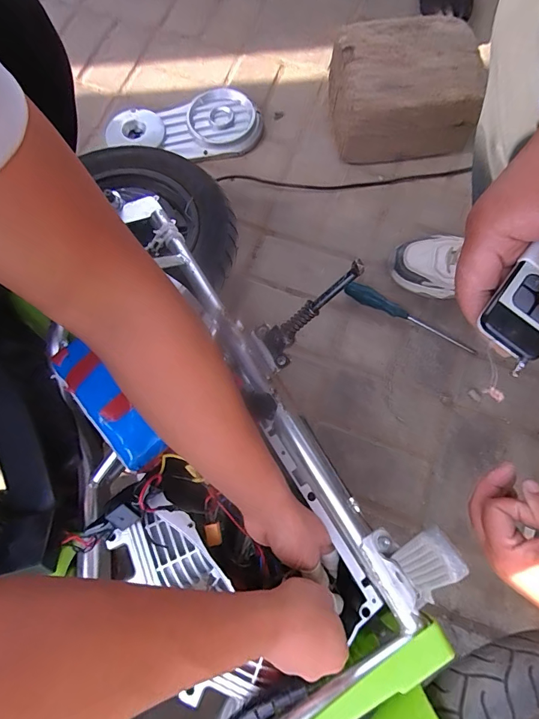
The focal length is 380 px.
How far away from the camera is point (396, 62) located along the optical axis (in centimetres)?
63.9

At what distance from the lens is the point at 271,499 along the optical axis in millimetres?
350

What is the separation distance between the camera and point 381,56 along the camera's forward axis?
0.639m

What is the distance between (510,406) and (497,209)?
20.03 inches

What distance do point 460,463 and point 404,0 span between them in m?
1.056

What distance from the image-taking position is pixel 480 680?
0.361 metres

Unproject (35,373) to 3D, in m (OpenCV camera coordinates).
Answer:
(-0.275, 0.016, 0.446)

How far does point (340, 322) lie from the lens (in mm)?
658

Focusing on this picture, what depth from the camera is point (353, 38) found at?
0.651 m

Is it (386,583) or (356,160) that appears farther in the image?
(356,160)

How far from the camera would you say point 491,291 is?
0.755 feet

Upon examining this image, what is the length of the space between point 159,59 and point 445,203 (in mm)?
679

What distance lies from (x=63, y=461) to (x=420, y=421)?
1.678 feet

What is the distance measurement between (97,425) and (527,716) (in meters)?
0.472

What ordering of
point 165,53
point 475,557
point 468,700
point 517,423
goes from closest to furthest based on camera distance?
point 468,700 → point 475,557 → point 517,423 → point 165,53

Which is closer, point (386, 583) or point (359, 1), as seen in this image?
point (386, 583)

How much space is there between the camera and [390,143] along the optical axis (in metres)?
0.693

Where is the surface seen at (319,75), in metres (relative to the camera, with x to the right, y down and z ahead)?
(0.105, -0.605, 0.807)

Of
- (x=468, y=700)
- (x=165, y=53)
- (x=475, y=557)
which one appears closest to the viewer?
(x=468, y=700)

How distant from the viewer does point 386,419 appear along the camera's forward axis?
0.614 m

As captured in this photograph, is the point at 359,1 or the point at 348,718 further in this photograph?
the point at 359,1

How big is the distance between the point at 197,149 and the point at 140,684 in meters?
0.798

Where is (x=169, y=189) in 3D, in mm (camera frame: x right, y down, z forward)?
(-156, -265, 591)
